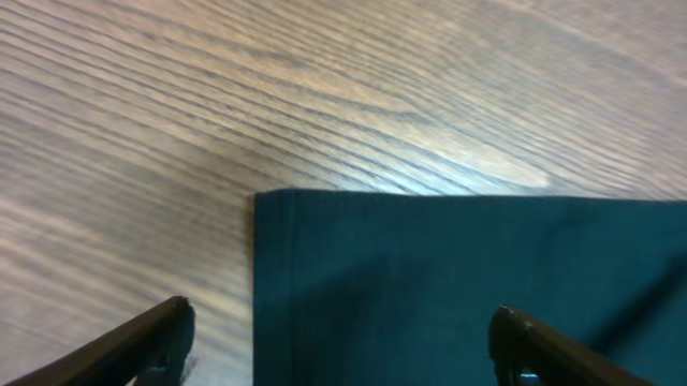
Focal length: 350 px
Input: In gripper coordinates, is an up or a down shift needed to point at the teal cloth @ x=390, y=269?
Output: down
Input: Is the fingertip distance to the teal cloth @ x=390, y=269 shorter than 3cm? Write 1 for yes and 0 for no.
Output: 0
